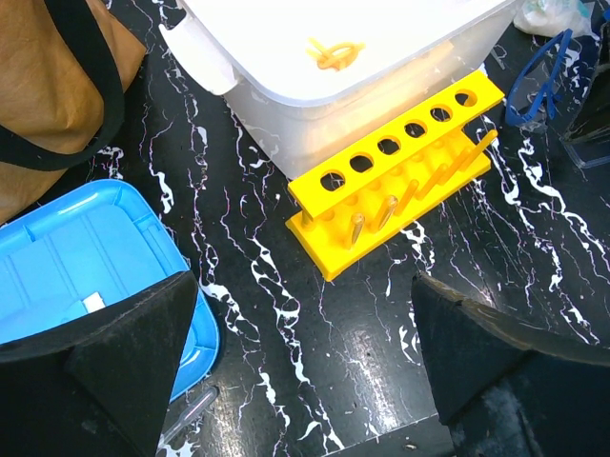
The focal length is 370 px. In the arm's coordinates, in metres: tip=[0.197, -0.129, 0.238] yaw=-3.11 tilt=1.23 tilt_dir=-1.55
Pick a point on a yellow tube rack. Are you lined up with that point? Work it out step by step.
Yellow tube rack: at (417, 149)
Spot straight below the gripper: (298, 334)
Gap right in the image ≈ 0.105 m
Gap up in the image ≈ 0.154 m
Image right, in the arm's axes = (cos(yaw), sin(yaw)) = (cos(-3.11), sin(-3.11)) = (-1.000, -0.032)
Image up, in the arm's axes = (-sin(yaw), cos(yaw)) = (0.032, -1.000)
Move = gap right × image right + gap up × image up = 0.105 × (-1.000, -0.032) + 0.154 × (0.032, -1.000) = (-0.100, -0.157) m
Target = tip + move = (0.197, -0.129) + (-0.100, -0.157) = (0.097, -0.286) m
Distance to move = √((-0.100)² + (-0.157)²) = 0.186 m
Lined up (within 0.02 m)? 0.186 ≥ 0.02, so no
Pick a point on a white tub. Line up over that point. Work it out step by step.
White tub: at (242, 48)
Spot straight below the gripper: (298, 334)
Gap right in the image ≈ -0.042 m
Gap up in the image ≈ 0.176 m
Image right, in the arm's axes = (cos(yaw), sin(yaw)) = (cos(-3.11), sin(-3.11)) = (-1.000, -0.032)
Image up, in the arm's axes = (-sin(yaw), cos(yaw)) = (0.032, -1.000)
Move = gap right × image right + gap up × image up = -0.042 × (-1.000, -0.032) + 0.176 × (0.032, -1.000) = (0.048, -0.175) m
Target = tip + move = (0.197, -0.129) + (0.048, -0.175) = (0.245, -0.304) m
Distance to move = √(0.048² + (-0.175)²) = 0.181 m
Lined up before moving (within 0.02 m)? 0.181 ≥ 0.02, so no
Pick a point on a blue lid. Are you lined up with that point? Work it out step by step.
Blue lid: at (91, 248)
Spot straight below the gripper: (298, 334)
Gap right in the image ≈ -0.214 m
Gap up in the image ≈ 0.083 m
Image right, in the arm's axes = (cos(yaw), sin(yaw)) = (cos(-3.11), sin(-3.11)) = (-1.000, -0.032)
Image up, in the arm's axes = (-sin(yaw), cos(yaw)) = (0.032, -1.000)
Move = gap right × image right + gap up × image up = -0.214 × (-1.000, -0.032) + 0.083 × (0.032, -1.000) = (0.217, -0.076) m
Target = tip + move = (0.197, -0.129) + (0.217, -0.076) = (0.414, -0.205) m
Distance to move = √(0.217² + (-0.076)²) = 0.230 m
Lined up (within 0.02 m)? 0.230 ≥ 0.02, so no
